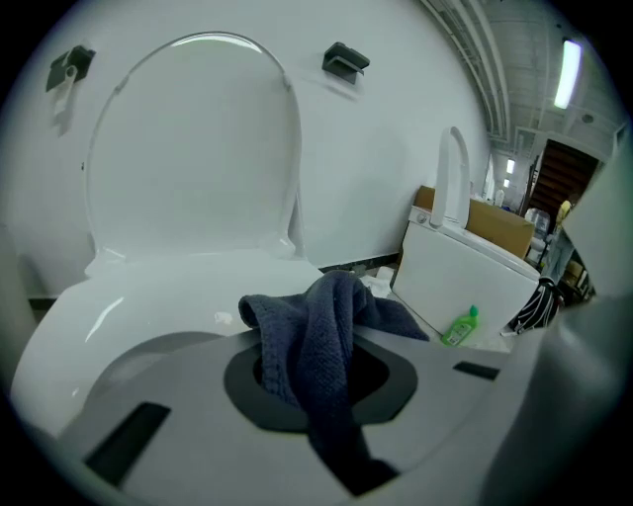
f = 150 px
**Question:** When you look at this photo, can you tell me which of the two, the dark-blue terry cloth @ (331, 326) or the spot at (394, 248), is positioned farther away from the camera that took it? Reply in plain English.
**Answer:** My answer is the spot at (394, 248).

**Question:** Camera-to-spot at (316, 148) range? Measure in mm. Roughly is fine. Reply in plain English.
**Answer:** Its depth is about 524 millimetres.

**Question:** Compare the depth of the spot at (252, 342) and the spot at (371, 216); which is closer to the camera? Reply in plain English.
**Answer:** Closer: the spot at (252, 342)

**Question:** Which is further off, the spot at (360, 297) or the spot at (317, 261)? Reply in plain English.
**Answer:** The more distant is the spot at (317, 261).

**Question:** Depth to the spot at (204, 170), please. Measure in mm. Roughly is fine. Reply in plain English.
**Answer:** 166 millimetres, roughly.

